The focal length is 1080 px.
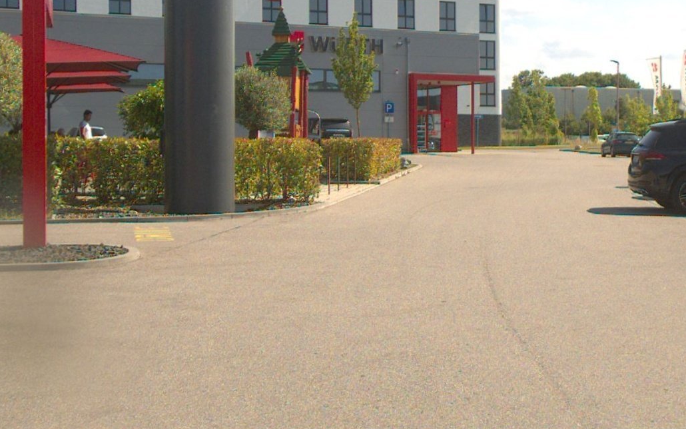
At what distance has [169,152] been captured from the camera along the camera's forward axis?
18865mm

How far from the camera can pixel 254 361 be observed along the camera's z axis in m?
7.45

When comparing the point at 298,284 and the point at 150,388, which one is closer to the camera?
the point at 150,388

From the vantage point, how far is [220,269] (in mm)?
11872

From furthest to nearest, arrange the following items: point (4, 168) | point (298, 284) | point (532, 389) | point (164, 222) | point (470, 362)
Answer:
point (4, 168) > point (164, 222) > point (298, 284) > point (470, 362) > point (532, 389)

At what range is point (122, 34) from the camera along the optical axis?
5482 centimetres

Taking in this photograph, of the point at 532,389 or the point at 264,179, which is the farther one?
the point at 264,179

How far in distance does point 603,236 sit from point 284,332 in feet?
27.3

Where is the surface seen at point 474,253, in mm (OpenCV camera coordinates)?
(1680, 474, 13706)

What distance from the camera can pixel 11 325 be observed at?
8752mm

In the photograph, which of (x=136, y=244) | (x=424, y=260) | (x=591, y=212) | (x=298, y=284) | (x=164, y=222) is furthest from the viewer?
(x=591, y=212)

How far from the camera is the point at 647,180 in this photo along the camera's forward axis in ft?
66.8

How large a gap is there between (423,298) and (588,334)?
2092 millimetres

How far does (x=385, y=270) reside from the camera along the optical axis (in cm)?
1192

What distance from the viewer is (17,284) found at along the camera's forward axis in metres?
10.9

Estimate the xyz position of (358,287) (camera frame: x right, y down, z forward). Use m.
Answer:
(0.16, 0.69, 10.71)

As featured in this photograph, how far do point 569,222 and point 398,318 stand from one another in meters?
9.28

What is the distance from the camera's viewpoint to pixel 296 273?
1164 centimetres

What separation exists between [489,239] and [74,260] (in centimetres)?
575

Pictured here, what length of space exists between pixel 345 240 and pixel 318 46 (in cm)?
4491

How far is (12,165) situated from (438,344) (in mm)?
12098

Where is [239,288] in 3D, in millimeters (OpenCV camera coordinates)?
(-988, 676, 10517)

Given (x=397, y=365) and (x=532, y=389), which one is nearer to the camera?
(x=532, y=389)
